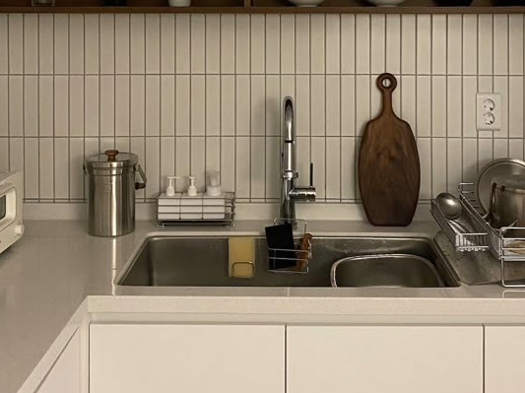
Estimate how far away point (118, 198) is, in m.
2.551
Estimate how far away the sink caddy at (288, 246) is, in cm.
252.3
